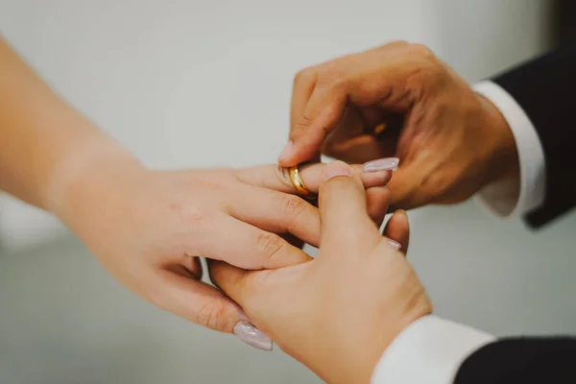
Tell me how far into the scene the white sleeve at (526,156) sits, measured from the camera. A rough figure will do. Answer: That's 40 centimeters.
